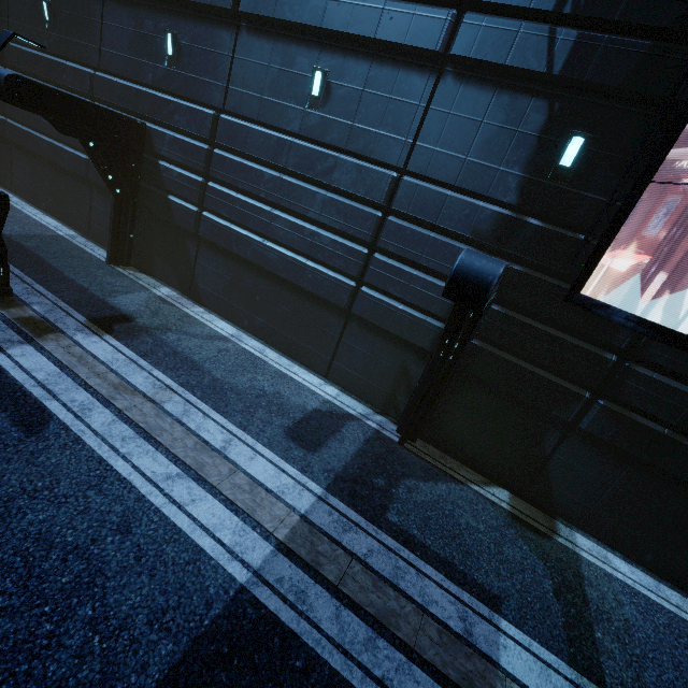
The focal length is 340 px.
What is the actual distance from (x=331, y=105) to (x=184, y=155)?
5198mm

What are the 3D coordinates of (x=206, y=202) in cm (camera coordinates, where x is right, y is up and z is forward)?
(-433, 446, 1086)

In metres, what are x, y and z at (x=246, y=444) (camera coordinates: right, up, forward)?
(-1.97, -2.03, 6.96)

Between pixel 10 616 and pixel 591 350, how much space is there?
9748mm

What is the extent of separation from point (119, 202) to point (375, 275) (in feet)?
31.5

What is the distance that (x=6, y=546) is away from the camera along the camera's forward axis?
4.13m

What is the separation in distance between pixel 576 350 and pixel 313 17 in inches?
388

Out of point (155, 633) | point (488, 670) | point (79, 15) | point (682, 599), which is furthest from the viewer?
point (79, 15)

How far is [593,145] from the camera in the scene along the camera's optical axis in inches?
262

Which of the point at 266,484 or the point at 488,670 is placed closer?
the point at 488,670

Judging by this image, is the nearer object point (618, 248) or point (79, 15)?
point (618, 248)

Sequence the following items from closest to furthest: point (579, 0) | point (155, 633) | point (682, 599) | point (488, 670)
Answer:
point (155, 633), point (488, 670), point (579, 0), point (682, 599)

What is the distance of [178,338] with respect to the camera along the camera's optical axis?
9.71 m

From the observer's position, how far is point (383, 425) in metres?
9.32

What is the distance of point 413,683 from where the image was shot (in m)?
4.31

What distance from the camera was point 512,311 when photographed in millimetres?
7742

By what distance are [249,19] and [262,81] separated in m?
1.50

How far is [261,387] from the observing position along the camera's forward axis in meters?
8.94

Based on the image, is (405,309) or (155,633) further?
(405,309)

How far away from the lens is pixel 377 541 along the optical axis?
19.6 feet

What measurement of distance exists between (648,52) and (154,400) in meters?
11.2

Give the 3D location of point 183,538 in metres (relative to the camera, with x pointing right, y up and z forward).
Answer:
(-2.30, -2.77, 4.92)

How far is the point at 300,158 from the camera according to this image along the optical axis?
9156mm
